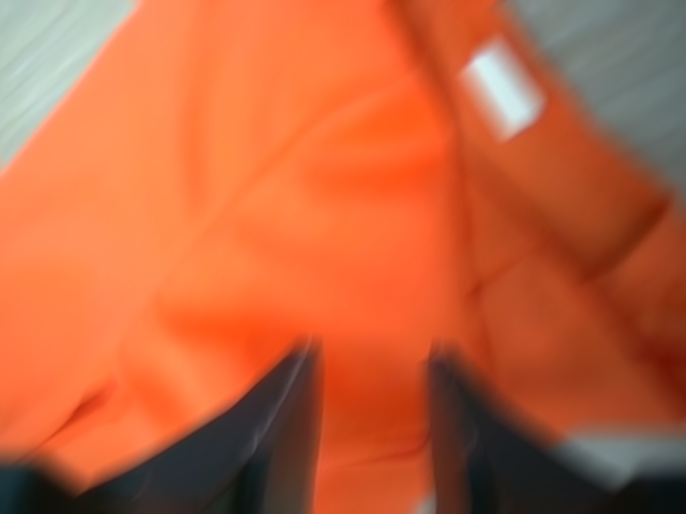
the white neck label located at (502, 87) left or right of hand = right
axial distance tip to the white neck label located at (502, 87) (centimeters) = 10
